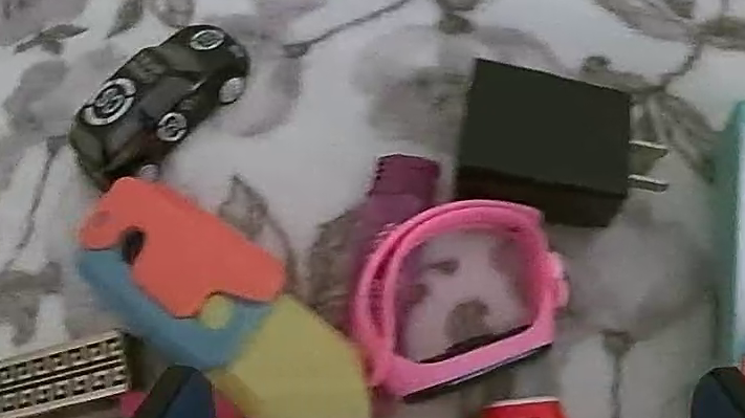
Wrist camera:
Which way would a fan aimed from the black charger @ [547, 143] at the black toy car push the air, right or left as seen by the camera?

left

If the camera image were flipped horizontally, on which side of the black charger would the black toy car appear, left or right?

right

